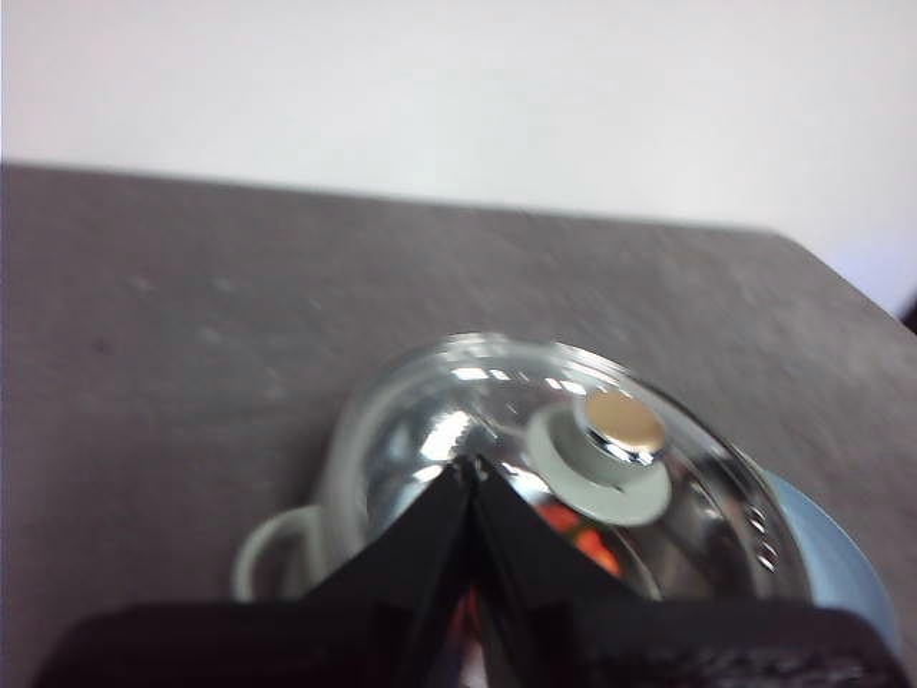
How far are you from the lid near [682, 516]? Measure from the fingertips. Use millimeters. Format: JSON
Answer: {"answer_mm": 286}
